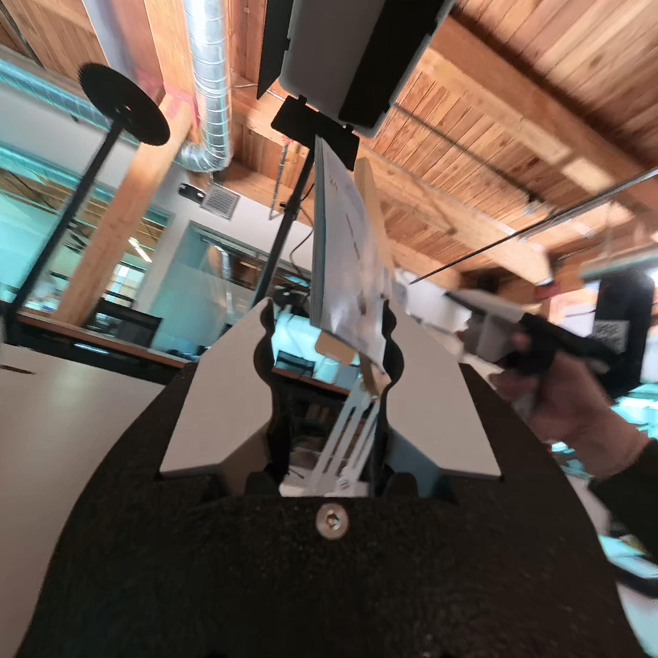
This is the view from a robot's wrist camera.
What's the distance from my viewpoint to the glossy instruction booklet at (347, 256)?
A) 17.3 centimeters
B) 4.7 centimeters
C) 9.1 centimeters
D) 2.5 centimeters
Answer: A) 17.3 centimeters
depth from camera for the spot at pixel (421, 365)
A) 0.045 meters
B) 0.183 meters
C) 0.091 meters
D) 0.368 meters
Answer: C) 0.091 meters
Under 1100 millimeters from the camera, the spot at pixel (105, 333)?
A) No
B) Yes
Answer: A) No
